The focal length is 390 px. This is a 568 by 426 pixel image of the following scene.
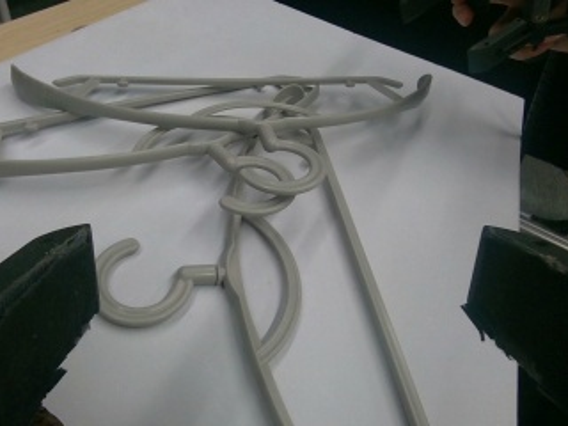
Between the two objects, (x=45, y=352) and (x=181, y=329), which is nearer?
(x=45, y=352)

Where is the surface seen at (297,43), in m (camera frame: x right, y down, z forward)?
(0.017, -0.229, 0.524)

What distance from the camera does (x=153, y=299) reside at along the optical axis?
0.787 ft

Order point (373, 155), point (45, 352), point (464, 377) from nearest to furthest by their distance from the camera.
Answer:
1. point (45, 352)
2. point (464, 377)
3. point (373, 155)

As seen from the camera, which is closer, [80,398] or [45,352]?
[45,352]

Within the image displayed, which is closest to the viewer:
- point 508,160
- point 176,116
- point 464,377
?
point 464,377

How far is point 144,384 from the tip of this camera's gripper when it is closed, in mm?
148

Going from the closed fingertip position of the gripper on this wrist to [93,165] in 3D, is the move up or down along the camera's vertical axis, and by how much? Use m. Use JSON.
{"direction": "up", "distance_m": 0.043}

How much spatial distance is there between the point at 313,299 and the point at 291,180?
91 mm

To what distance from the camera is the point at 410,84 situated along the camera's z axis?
0.516m

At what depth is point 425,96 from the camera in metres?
0.487

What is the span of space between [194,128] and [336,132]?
5.94 inches

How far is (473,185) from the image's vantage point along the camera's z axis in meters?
0.400

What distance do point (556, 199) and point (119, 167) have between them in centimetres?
178.6

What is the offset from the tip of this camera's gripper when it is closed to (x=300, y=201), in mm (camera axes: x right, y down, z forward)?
(14, -17, 214)

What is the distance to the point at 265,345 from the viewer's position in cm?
23.3

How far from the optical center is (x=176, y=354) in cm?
22.1

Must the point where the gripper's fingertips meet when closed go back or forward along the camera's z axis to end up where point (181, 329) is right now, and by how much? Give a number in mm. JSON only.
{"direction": "forward", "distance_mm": 118}

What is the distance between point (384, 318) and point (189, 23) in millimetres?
434

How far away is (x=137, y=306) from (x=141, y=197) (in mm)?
91

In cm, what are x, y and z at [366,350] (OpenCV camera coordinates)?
(5.3, 8.9, 25.5)

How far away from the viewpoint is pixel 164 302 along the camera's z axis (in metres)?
0.234

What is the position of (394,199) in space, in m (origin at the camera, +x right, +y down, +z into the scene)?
(0.099, -0.012, 0.360)

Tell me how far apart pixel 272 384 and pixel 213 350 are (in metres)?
0.040

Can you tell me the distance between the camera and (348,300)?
10.86 inches

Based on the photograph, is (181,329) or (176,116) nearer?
(181,329)

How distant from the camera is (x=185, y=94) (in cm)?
38.7
